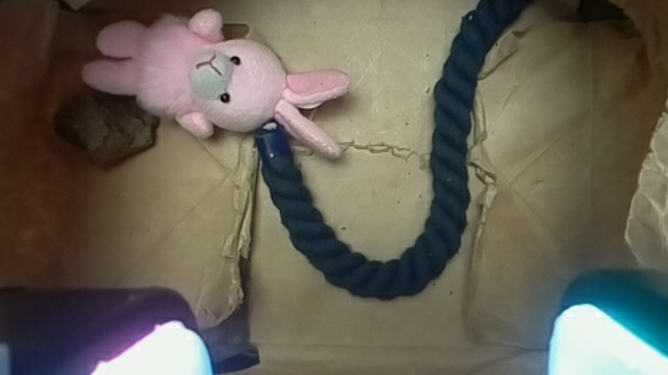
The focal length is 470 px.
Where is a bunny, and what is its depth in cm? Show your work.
Location: (188, 74)
Edge pixels: (107, 27), (320, 127)
Apparent size = √((320 - 107)² + (127 - 27)²) = 235 px
Actual size ≈ 9.7 cm
Depth = focal length · actual size / apparent size = 470 · 9.7 / 235 = 19.4 cm
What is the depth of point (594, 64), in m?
0.207
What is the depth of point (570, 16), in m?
0.209
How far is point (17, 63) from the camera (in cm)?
18.1
